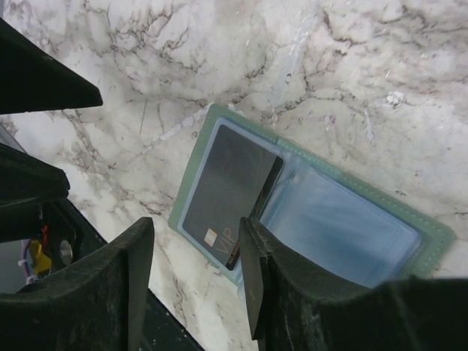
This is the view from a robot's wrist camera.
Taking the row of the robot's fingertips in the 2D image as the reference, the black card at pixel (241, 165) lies above it.
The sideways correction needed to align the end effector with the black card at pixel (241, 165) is 0.027 m to the right.
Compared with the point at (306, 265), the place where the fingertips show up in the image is higher.
